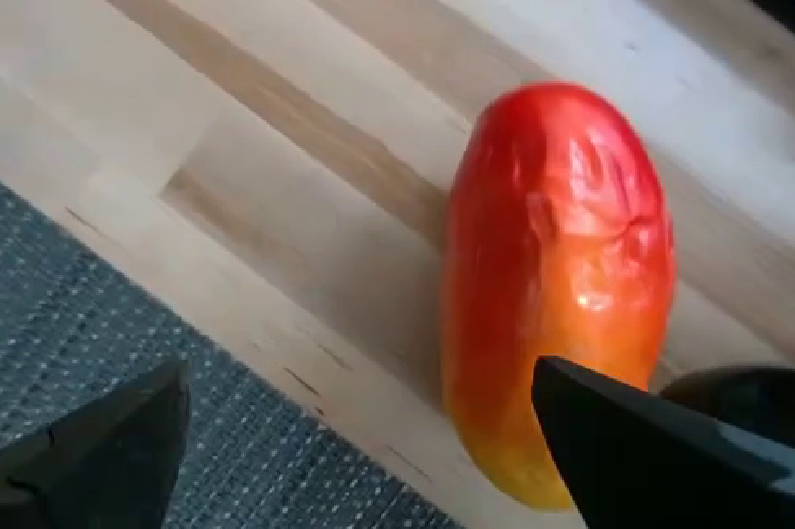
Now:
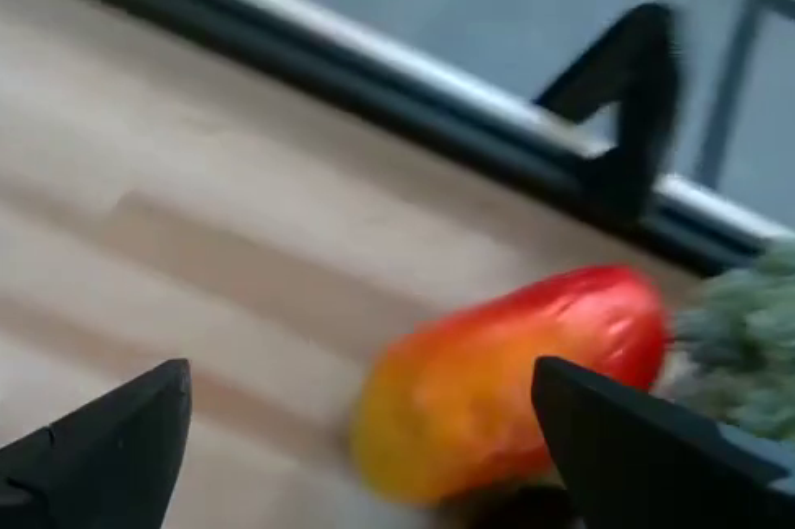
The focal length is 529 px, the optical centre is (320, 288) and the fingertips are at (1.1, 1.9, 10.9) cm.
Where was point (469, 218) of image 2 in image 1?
[747, 66]
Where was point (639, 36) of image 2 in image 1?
out of view
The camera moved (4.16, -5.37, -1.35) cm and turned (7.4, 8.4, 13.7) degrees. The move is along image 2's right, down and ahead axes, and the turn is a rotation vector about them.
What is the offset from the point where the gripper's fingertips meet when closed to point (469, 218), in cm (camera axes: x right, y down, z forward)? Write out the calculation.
Same point in image 1: (747, 66)
Lens distortion: small
With the camera's turn undone = (747, 66) rotated by (-7.4, -8.4, -13.7) degrees = (569, 86)
Parallax in y = 86 - 218 = -132 px
Pixels from centre = 86 - 288 = -202 px
Depth = (focal length * move down - pixels from centre * move ahead) / parallax = (529 * (-5.37) - (-202) * (-1.35)) / (-132) = (-2840.73 - 272.7) / (-132) = -3113.43 / (-132) = 23.6 cm
Right of the camera = (x - centre x) * depth / focal length = (469 - 320) * 23.6 / 529 = 6.6 cm
Down from the camera = (y - centre y) * depth / focal length = (218 - 288) * 23.6 / 529 = -3.1 cm
Offset = (right, down, depth) - fingertips = (6.6, -3.1, 23.6) - (1.1, 1.9, 10.9) = (5.5, -5.0, 12.7) cm
Between the fingers? no
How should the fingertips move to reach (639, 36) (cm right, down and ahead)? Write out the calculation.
Same point in image 1: out of view, so can't triangulate
Depth by eye ≈ 18.7 cm
Right of the camera ≈ 11.4 cm
Down from the camera ≈ -9.0 cm
Offset = (right, down, depth) - fingertips = (11.4, -9.0, 18.7) - (1.1, 1.9, 10.9) = (10.3, -10.9, 7.8) cm
Between the fingers? no
